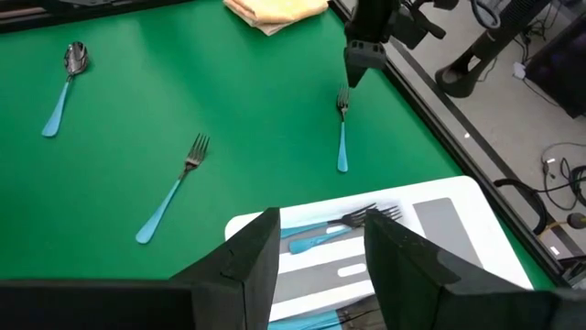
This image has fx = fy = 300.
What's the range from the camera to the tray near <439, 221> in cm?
~46.8 cm
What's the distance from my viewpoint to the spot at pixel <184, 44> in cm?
~54.4 cm
